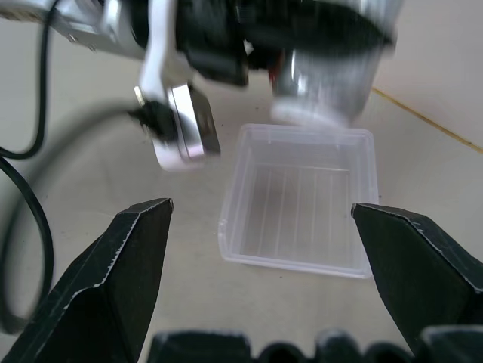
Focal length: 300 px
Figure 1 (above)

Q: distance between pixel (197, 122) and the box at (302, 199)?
134 millimeters
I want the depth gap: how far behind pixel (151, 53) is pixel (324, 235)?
I'd say 82 millimeters.
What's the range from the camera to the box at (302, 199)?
Somewhere near 250 millimeters.
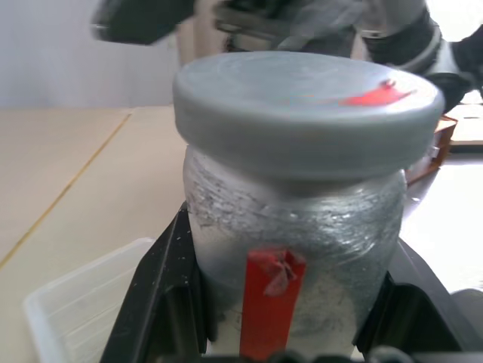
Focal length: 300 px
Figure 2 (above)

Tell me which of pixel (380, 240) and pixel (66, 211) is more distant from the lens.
Looks like pixel (66, 211).
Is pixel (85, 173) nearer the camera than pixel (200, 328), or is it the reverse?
The nearer one is pixel (200, 328).
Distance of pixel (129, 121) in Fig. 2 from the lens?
Roughly 569 millimeters from the viewpoint.
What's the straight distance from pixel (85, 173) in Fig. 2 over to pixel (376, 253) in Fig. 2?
Looks like 433 millimeters.
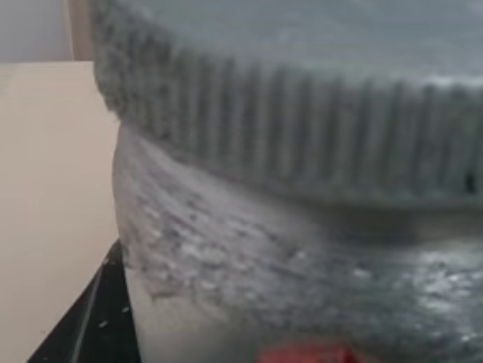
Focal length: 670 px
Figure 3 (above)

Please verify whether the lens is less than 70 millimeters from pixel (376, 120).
yes
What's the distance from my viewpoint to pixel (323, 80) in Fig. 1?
That's 144 millimeters.
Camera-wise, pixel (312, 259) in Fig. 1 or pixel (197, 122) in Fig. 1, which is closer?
That would be pixel (197, 122) in Fig. 1.
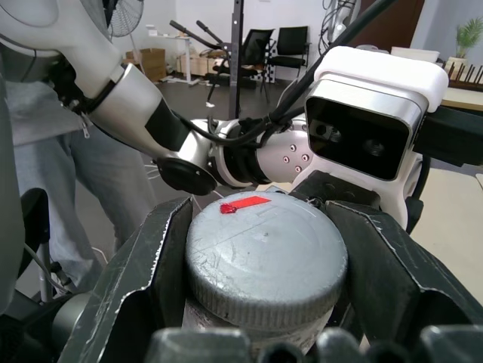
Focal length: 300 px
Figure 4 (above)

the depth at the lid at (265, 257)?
76 millimeters from the camera.
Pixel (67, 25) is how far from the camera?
Estimated at 221 millimeters.
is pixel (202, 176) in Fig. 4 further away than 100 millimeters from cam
yes
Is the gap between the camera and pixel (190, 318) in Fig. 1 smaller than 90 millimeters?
no
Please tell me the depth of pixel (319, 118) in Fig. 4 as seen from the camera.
About 125 millimeters.
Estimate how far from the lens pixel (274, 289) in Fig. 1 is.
It's about 216 millimeters away.
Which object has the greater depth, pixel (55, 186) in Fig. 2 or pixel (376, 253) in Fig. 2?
The farther one is pixel (55, 186) in Fig. 2.
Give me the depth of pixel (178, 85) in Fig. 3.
56 millimeters or so.
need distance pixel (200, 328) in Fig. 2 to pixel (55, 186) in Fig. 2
Looks like 400 millimeters.
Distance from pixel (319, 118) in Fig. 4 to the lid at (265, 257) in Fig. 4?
Estimated: 73 millimeters.
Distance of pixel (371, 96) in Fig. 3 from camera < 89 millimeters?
yes
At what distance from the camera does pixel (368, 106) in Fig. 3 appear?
That's 52 millimeters.
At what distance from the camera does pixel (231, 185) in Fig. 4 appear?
About 323 millimeters from the camera.
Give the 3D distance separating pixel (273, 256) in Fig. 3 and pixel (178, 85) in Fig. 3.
They're about 16 millimeters apart.
